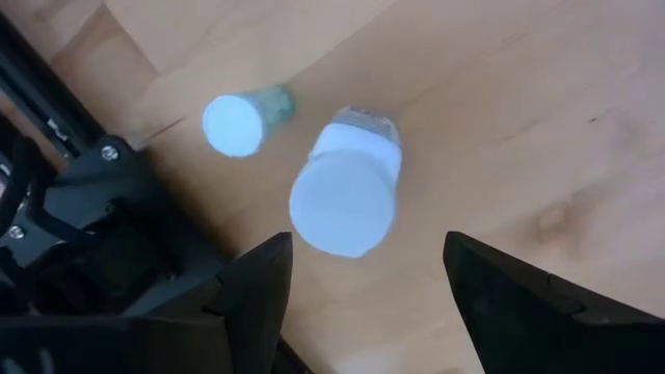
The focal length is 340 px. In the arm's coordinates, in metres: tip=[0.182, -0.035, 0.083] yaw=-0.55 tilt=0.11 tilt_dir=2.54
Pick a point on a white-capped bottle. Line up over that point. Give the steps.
White-capped bottle: pixel (343, 197)
Spot straight below the gripper: (367, 225)
Error right in the picture ~ -0.009 m
Error up in the picture ~ 0.011 m
Picture right, in the arm's axes = (cos(yaw), sin(yaw)) = (cos(-0.55), sin(-0.55)) = (0.853, -0.523)
Picture up, in the arm's axes = (-sin(yaw), cos(yaw)) = (0.523, 0.853)
Move = error right * picture right + error up * picture up = -0.009 * (0.853, -0.523) + 0.011 * (0.523, 0.853) = (-0.002, 0.014) m
New position = tip + move = (0.182, -0.035) + (-0.002, 0.014) = (0.180, -0.021) m
Length of the move = sqrt((-0.002)**2 + 0.014**2) = 0.014 m
Already lined up (within 0.02 m)? 0.014 < 0.02, so yes
